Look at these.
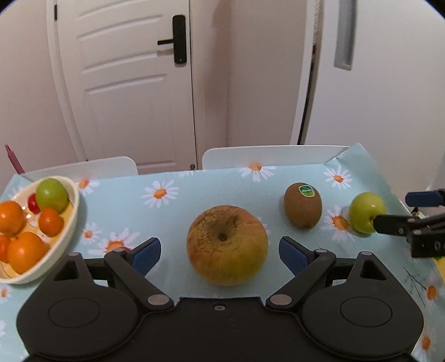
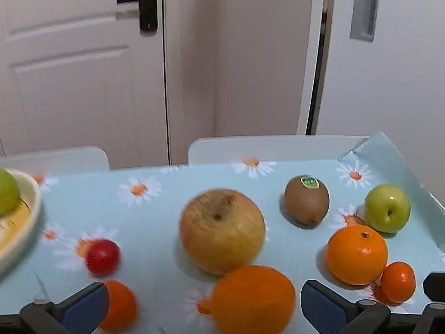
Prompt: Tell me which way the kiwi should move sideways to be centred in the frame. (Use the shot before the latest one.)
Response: left

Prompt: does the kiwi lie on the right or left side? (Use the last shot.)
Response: right

